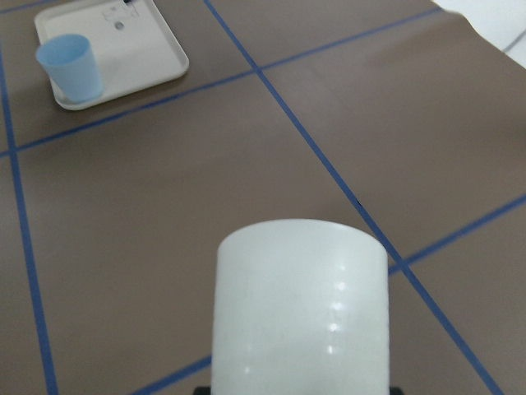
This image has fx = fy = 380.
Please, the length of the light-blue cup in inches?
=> 4.0
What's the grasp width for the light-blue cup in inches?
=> 2.6
